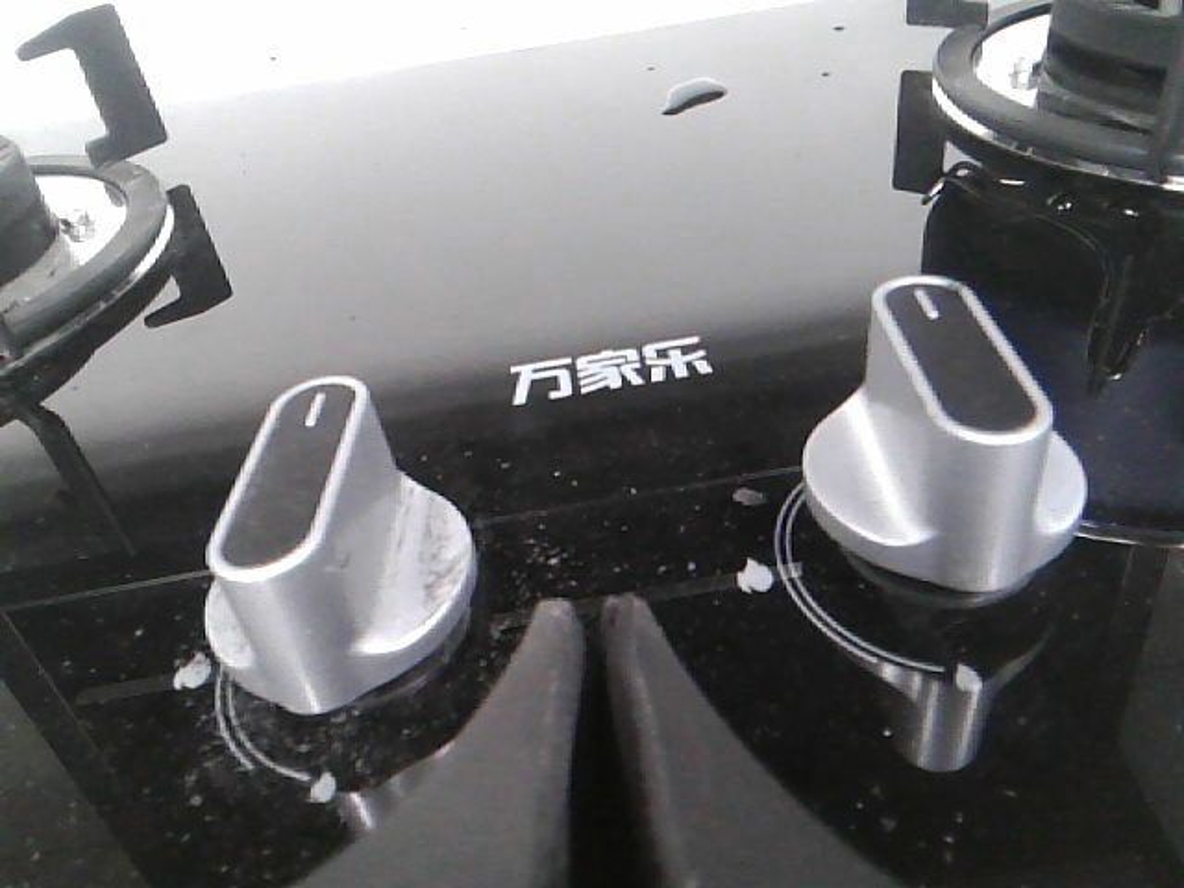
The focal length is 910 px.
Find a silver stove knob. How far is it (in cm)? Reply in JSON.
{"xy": [343, 565], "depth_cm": 13.0}
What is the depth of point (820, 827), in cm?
6.9
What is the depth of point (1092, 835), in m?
0.12
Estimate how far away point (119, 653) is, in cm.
16.6
